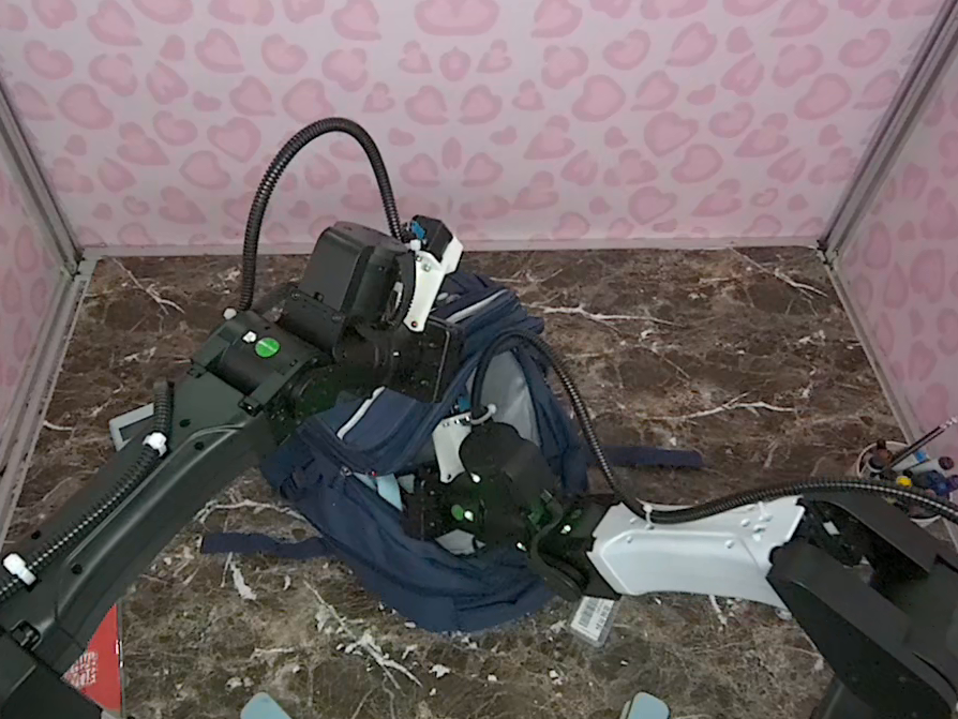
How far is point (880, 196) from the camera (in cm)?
115.6
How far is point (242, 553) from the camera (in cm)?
92.3
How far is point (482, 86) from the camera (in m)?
1.062
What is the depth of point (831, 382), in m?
1.069
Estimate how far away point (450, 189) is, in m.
1.188
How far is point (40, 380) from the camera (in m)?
1.123
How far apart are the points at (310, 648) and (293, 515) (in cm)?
14.9
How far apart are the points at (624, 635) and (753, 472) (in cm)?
27.7
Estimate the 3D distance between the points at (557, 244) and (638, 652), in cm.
62.1
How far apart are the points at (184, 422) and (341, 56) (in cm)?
67.2
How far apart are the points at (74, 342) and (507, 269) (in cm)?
63.3
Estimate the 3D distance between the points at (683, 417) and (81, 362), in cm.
81.1
